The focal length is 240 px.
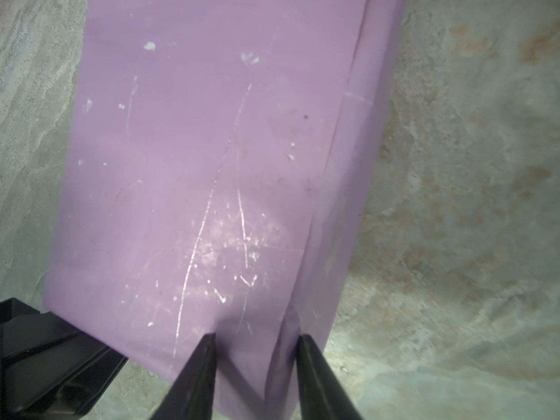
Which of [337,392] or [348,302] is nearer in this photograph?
[337,392]

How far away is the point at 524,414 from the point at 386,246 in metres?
0.100

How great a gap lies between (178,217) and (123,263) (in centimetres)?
3.6

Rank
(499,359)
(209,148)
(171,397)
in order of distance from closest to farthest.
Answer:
(171,397) < (209,148) < (499,359)

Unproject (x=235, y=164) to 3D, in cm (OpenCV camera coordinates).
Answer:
(-1.7, -1.5, 8.6)

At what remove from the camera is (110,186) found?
10.3cm

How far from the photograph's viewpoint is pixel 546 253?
135mm

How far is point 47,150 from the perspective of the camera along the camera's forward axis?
22.2cm

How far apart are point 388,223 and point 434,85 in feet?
0.252

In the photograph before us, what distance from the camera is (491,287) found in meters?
0.140

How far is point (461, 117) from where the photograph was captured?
142mm

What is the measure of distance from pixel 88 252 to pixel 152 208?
0.044 metres

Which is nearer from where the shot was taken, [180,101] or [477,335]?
[180,101]

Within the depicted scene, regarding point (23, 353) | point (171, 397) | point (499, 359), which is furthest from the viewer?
point (499, 359)

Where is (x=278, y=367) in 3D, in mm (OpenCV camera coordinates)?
(-1, 50, 83)

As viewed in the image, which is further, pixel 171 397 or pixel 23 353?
pixel 23 353

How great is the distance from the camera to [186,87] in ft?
0.301

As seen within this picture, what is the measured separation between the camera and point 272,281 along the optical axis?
0.269 ft

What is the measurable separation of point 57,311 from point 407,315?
19.3cm

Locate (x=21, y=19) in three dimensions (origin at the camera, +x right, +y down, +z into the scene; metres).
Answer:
(-0.274, -0.189, 0.230)

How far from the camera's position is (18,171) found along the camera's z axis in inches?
9.18

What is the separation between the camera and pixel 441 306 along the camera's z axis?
0.145 meters

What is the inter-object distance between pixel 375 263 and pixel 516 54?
12.4 cm
